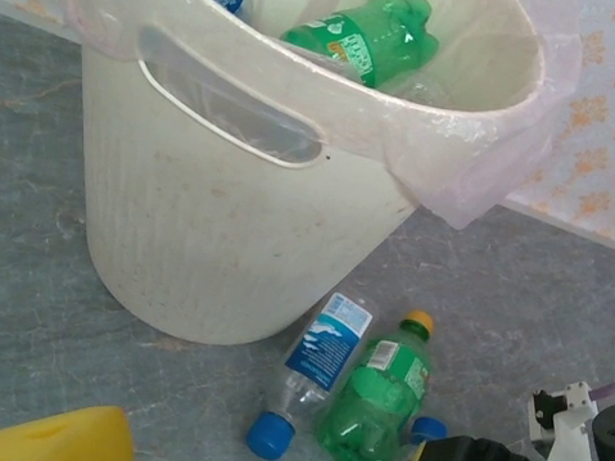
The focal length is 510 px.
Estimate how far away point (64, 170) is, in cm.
44.7
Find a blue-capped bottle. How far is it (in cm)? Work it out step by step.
Position in the image: (326, 348)
Edge pixels: (253, 453), (362, 297)
Size in the image = sqrt((362 - 253)**2 + (453 - 297)**2) = 190 px
Physical size ~ 16.0 cm
Distance from the camera = focal length * physical size / size in the image = 510 * 16.0 / 190 = 42.9 cm
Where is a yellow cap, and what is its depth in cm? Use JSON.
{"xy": [417, 316], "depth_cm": 48.6}
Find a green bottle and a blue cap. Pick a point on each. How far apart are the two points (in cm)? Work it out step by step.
Green bottle: at (380, 36), depth ~ 34.2 cm
Blue cap: at (268, 435), depth ~ 36.3 cm
Gap in the image plane ~ 29.1 cm
Depth gap = 36.3 - 34.2 = 2.1 cm
Distance = sqrt(gap in the image plane**2 + depth gap**2) = sqrt(29.1**2 + 2.1**2) = 29.2 cm
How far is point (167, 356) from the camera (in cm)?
40.0
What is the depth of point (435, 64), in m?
0.393
